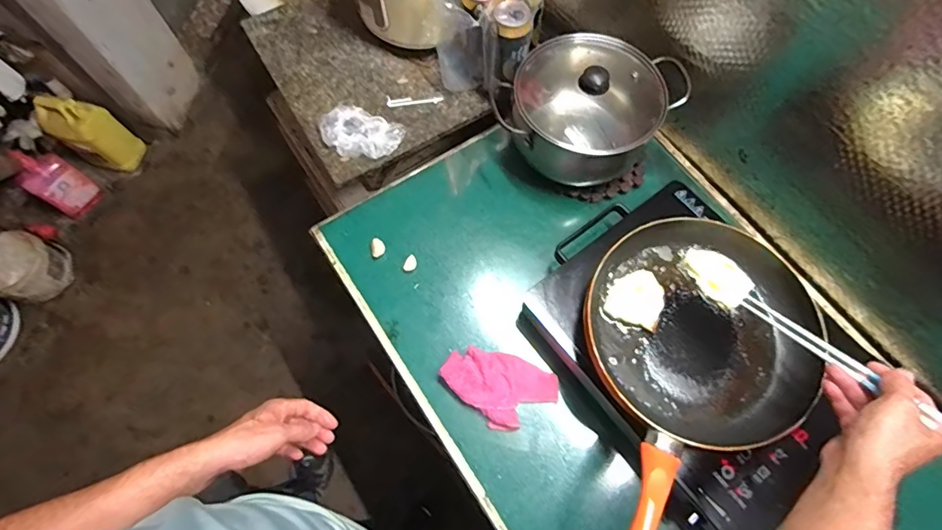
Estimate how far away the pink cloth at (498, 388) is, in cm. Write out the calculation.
Endpoints: (446, 358), (520, 426)
Physical size ≈ 13.7 cm
Size in the image = √((520 − 446)² + (426 − 358)²) = 100 px
Focal length ≈ 470 px
Distance from the camera = focal length × physical size / size in the image = 470 × 13.7 / 100 = 64.4 cm
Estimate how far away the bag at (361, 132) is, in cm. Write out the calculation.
Endpoints: (320, 117), (396, 149)
Physical size ≈ 14.6 cm
Size in the image = √((396 − 320)² + (149 − 117)²) = 82 px
Distance from the camera = focal length × physical size / size in the image = 470 × 14.6 / 82 = 83.7 cm
